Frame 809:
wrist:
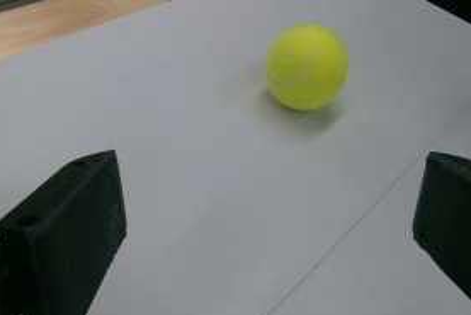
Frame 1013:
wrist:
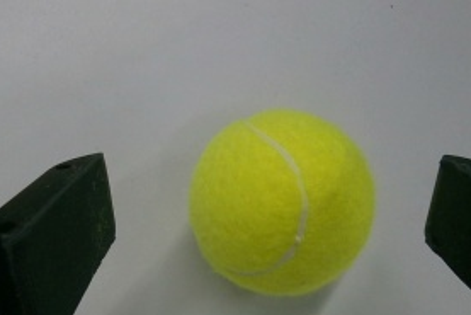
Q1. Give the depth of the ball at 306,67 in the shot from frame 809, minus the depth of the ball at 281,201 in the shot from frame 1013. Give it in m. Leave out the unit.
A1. 0.168

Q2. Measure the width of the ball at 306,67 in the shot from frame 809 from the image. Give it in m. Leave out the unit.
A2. 0.063

